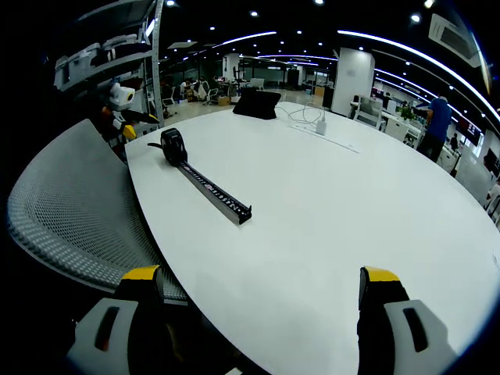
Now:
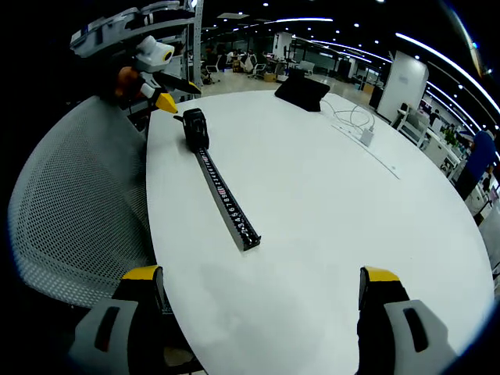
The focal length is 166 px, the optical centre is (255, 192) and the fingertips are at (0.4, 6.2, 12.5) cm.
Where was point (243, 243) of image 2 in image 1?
[238, 218]
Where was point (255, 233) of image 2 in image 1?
[245, 207]
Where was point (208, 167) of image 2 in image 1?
[192, 173]
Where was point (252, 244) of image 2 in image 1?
[245, 216]
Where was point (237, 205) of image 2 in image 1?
[224, 192]
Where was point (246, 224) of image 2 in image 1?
[236, 203]
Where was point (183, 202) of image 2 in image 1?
[175, 202]
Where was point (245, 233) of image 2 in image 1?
[237, 209]
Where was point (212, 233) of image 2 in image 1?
[209, 218]
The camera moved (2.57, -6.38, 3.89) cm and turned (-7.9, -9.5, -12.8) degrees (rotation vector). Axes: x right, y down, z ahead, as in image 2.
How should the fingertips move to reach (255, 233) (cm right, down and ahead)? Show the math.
Same point in image 1: (245, 207)
Lens distortion: small
With the camera's turn undone = (245, 207) rotated by (7.9, 9.5, 12.8) degrees = (272, 185)
Shift in y = 185 − 233 = -48 px
Pixels from centre = 185 − 192 = -7 px
Depth = (focal length × move down − pixels from centre × move ahead) ÷ shift = (166 × (-6.38) − (-7) × 3.89) ÷ (-48) = (-1059.08 − (-27.23)) ÷ (-48) = -1031.85 ÷ (-48) = 21.5 cm
Right of the camera ≈ -0.1 cm
Down from the camera ≈ 5.5 cm
Offset = (right, down, depth) − fingertips = (-0.1, 5.5, 21.5) − (0.4, 6.2, 12.5) = (-0.5, -0.7, 9.0) cm
If I closed now, would that point be between the fingertips? no
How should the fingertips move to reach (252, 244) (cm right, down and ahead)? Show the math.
Same point in image 1: (245, 216)
Lens distortion: small
With the camera's turn undone = (245, 216) rotated by (7.9, 9.5, 12.8) degrees = (270, 193)
Shift in y = 193 − 244 = -51 px
Pixels from centre = 193 − 192 = 1 px
Depth = (focal length × move down − pixels from centre × move ahead) ÷ shift = (166 × (-6.38) − 1 × 3.89) ÷ (-51) = (-1059.08 − 3.89) ÷ (-51) = -1062.97 ÷ (-51) = 20.8 cm
Right of the camera ≈ -0.4 cm
Down from the camera ≈ 6.7 cm
Offset = (right, down, depth) − fingertips = (-0.4, 6.7, 20.8) − (0.4, 6.2, 12.5) = (-0.8, 0.5, 8.3) cm
If I closed now, would that point be between the fingertips? no
